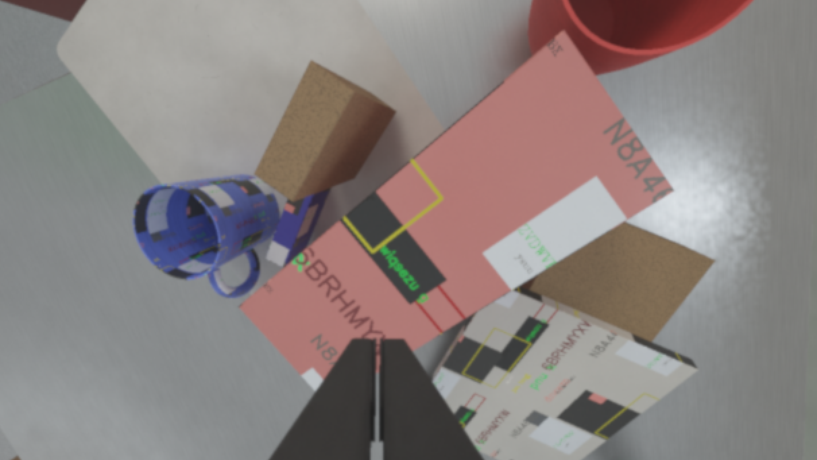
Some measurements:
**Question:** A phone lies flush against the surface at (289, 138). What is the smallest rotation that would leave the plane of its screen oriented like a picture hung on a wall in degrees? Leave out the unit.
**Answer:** 90

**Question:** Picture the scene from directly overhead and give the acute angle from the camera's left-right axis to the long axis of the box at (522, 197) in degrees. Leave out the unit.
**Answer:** 39

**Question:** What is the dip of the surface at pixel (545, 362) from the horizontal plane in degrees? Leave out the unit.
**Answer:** 13

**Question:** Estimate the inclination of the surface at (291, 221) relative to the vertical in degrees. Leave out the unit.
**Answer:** 90

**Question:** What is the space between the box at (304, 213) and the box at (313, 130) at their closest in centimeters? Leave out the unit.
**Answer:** 1.7

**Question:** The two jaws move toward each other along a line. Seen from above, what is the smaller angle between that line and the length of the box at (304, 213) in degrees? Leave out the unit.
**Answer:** 65

